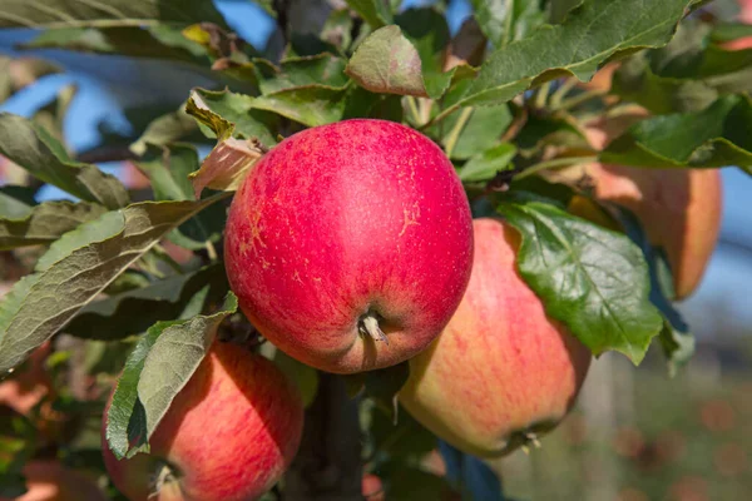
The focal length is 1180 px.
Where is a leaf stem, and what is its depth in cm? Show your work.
Position in the image: (555, 164)
Edge pixels: (517, 175), (597, 157)
Apparent span = √((597 − 517)² + (175 − 157)²) = 82 px
Real span ≈ 3.0 cm
Distance from the camera = focal length × real span ÷ apparent span = 1180 × 3.0 ÷ 82 = 43.2 cm
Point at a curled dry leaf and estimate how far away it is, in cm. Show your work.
Position in the image: (227, 165)
Edge pixels: (193, 188), (258, 142)
Apparent span = √((258 − 193)² + (188 − 142)²) = 80 px
Real span ≈ 2.5 cm
Distance from the camera = focal length × real span ÷ apparent span = 1180 × 2.5 ÷ 80 = 36.9 cm
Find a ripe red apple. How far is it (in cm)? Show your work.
Position in the image: (350, 244)
Edge pixels: (292, 355), (410, 129)
Apparent span = √((410 − 292)² + (355 − 129)²) = 255 px
Real span ≈ 7.6 cm
Distance from the camera = focal length × real span ÷ apparent span = 1180 × 7.6 ÷ 255 = 35.2 cm
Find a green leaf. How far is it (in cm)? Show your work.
Position in the image: (659, 296)
Edge pixels: (622, 207), (686, 363)
Apparent span = √((686 − 622)² + (363 − 207)²) = 169 px
Real span ≈ 6.5 cm
Distance from the camera = focal length × real span ÷ apparent span = 1180 × 6.5 ÷ 169 = 45.4 cm
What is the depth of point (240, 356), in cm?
39.9
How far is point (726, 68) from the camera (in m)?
0.453
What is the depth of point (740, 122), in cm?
39.6
